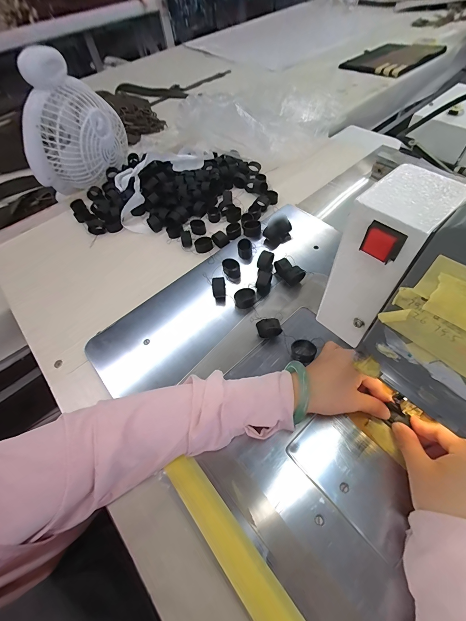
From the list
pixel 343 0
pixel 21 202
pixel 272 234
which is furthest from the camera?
pixel 343 0

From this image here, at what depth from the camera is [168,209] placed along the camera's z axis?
0.548 m

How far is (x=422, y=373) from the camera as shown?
180 millimetres

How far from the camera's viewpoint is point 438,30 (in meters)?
1.376

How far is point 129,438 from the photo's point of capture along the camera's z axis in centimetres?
25.9

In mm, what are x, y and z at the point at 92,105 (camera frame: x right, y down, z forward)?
(-309, -449, 594)

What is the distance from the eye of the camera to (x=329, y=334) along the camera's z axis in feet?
1.232

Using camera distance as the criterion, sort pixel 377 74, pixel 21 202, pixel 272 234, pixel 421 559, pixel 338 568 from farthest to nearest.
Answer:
pixel 377 74
pixel 21 202
pixel 272 234
pixel 338 568
pixel 421 559

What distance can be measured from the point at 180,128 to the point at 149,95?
53.2 cm

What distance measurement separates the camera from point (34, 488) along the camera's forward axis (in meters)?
0.218

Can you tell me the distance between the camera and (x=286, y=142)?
612 mm

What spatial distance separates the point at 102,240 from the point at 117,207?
0.075m

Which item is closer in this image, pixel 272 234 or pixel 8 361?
pixel 272 234

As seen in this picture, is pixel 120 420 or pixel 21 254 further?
pixel 21 254

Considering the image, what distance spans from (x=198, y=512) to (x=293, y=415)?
0.459ft

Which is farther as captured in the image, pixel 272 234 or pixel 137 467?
pixel 272 234

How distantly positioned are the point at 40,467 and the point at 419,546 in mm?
318

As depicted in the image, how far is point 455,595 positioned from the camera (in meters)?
0.192

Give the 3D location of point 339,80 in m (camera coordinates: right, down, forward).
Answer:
(0.418, -0.908, 1.067)

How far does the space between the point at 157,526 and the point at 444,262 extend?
33.6 cm

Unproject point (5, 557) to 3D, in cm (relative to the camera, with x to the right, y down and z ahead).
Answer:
(-17.0, 18.5, 20.3)

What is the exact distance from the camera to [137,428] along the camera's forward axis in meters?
0.262

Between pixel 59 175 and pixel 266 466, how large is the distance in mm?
700
